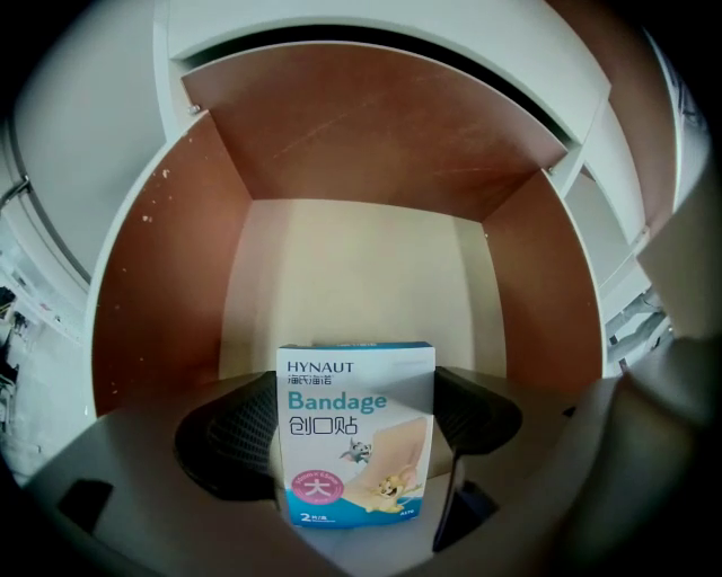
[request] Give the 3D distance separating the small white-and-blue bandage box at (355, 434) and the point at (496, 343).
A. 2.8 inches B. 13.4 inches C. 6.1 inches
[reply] C
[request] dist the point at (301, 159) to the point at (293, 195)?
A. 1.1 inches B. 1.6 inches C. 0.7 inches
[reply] B
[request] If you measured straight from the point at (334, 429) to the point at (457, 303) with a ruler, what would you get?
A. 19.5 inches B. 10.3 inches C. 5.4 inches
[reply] C
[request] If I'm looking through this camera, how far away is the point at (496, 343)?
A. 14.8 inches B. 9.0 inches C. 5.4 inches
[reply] C
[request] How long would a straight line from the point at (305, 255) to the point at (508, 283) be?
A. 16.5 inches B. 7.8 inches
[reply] B
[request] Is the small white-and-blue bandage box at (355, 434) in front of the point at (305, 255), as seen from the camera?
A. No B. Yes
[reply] B
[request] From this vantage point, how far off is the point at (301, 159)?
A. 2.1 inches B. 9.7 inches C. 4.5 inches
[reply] C
